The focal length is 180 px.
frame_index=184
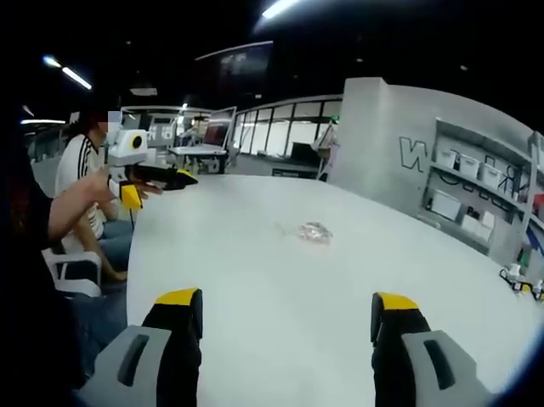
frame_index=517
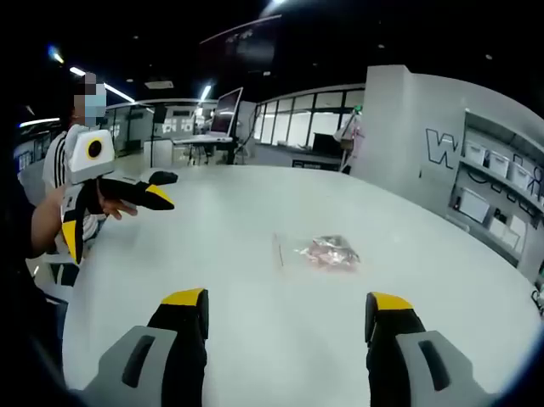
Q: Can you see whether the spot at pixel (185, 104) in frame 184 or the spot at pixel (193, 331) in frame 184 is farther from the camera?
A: The more distant is the spot at pixel (185, 104) in frame 184.
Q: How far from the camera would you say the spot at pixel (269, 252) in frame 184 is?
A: The camera is 324 millimetres from the spot at pixel (269, 252) in frame 184.
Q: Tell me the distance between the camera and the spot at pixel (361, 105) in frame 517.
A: Roughly 2960 millimetres.
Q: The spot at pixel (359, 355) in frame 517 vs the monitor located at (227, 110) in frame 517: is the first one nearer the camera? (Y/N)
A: Y
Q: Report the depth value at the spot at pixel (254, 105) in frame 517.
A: I'd estimate 4947 millimetres.
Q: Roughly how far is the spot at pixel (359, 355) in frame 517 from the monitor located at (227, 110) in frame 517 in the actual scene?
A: It's about 926 millimetres.
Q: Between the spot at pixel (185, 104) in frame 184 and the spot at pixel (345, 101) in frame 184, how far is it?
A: Approximately 4481 millimetres.
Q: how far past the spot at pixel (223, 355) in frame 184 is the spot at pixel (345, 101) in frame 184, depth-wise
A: Approximately 2459 millimetres.
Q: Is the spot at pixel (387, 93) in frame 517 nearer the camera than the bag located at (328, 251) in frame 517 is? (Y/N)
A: N
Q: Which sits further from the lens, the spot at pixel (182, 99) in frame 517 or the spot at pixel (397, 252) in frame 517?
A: It's the spot at pixel (182, 99) in frame 517.
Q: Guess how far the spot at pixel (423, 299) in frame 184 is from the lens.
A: Around 229 millimetres.
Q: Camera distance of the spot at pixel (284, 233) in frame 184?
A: Estimated at 411 millimetres.
